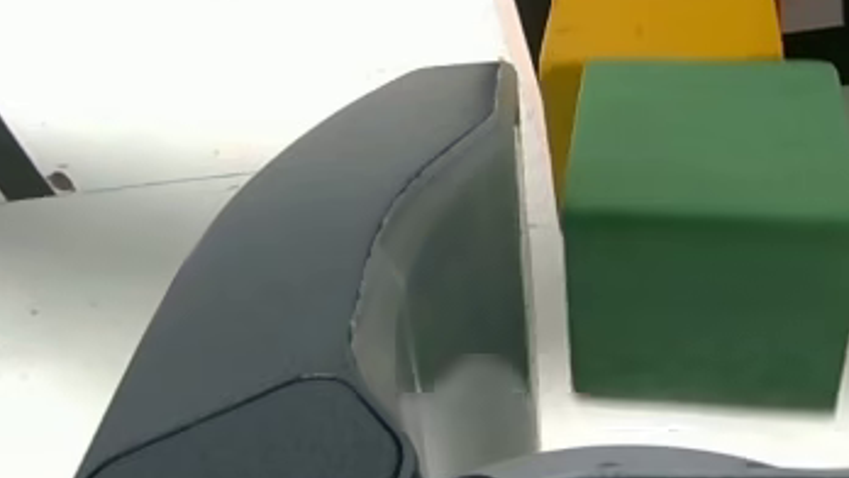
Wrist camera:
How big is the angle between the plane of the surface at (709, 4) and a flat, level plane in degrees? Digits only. 89
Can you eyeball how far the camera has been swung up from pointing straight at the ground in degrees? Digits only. 45
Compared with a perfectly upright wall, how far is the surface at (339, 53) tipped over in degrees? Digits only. 90
